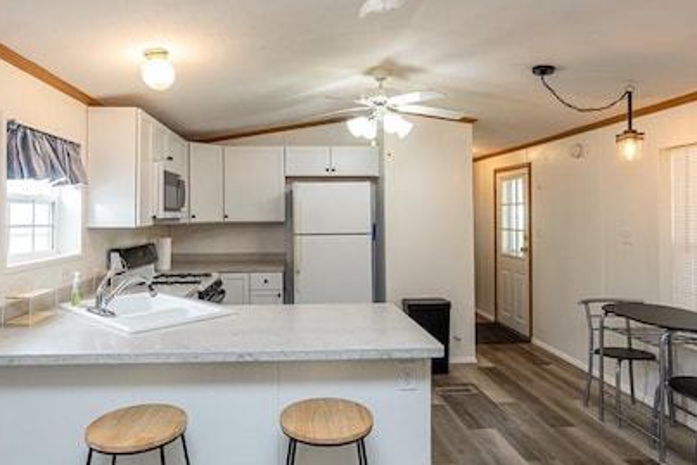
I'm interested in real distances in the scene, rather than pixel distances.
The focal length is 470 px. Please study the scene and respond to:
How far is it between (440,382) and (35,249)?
3.26m

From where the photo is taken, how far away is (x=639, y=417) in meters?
3.52

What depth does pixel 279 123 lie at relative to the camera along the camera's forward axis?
4.59 metres

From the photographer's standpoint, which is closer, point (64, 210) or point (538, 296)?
point (64, 210)

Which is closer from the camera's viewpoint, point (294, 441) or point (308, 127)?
point (294, 441)

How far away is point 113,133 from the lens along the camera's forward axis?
2850 mm

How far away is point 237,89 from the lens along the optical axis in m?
3.09

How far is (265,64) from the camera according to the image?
105 inches

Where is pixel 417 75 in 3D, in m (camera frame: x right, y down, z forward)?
(0.46, -1.11, 3.28)

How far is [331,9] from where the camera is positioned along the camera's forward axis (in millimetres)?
2028

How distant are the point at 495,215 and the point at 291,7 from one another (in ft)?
16.3

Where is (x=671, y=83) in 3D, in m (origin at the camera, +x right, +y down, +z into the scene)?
(1.99, -0.93, 3.06)

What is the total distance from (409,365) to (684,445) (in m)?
2.28

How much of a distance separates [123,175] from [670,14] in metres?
2.96

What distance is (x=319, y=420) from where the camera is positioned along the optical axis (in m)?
1.70

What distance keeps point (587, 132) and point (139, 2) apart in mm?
3986

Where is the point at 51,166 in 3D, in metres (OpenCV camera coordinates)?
(-1.57, -0.35, 2.32)

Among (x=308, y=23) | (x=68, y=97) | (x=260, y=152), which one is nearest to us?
(x=308, y=23)

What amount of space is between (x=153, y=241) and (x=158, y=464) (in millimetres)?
2657

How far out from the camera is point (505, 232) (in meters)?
6.15

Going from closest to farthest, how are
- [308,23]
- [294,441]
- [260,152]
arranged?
[294,441]
[308,23]
[260,152]

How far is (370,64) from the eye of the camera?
9.78ft

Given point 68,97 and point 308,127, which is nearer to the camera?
point 68,97
